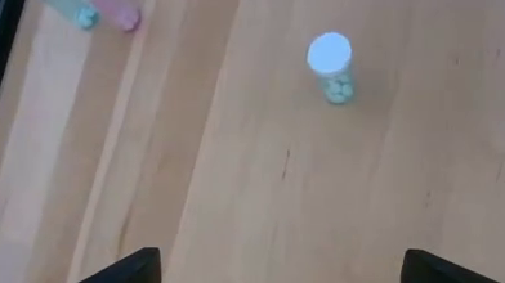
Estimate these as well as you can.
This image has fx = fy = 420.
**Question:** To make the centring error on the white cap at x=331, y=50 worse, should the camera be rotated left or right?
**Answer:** left

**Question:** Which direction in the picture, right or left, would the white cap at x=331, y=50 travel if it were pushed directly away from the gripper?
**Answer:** right

